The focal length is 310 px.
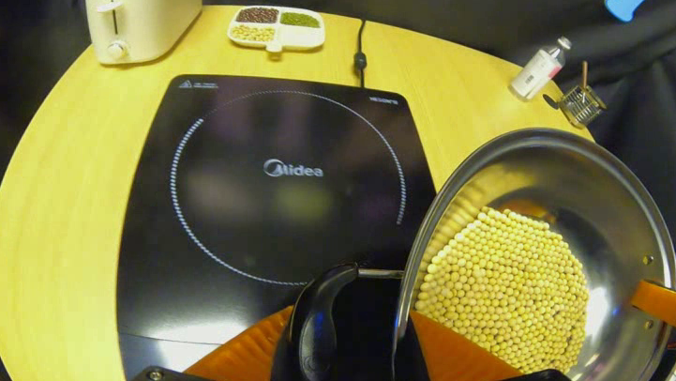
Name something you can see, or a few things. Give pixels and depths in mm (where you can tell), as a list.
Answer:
- steel pot [578,193]: 189 mm
- cable [359,56]
- black induction cooktop [278,165]: 237 mm
- white toaster [144,5]: 229 mm

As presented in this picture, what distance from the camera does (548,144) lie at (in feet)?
0.554

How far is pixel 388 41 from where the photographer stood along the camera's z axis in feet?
1.593

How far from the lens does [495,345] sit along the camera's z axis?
0.510 ft

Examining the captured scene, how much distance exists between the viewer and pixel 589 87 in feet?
1.680

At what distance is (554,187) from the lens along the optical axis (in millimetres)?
195

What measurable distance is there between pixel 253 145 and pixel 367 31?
40.6cm

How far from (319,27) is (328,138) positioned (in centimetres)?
30.4

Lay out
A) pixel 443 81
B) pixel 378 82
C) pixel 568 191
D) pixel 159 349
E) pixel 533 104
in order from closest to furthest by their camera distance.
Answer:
1. pixel 159 349
2. pixel 568 191
3. pixel 378 82
4. pixel 443 81
5. pixel 533 104

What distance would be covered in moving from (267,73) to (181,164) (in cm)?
21.2

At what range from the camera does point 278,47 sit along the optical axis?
36.7cm

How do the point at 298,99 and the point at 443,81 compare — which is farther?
the point at 443,81

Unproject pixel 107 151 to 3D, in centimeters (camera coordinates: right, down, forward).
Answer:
(-24.0, -4.5, 24.0)

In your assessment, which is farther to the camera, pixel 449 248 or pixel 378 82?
pixel 378 82

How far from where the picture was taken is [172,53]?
0.336 meters

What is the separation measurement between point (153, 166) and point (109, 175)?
0.081 meters

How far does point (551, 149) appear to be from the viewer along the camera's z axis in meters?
0.172

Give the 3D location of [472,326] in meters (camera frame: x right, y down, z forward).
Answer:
(0.087, 0.102, 0.165)
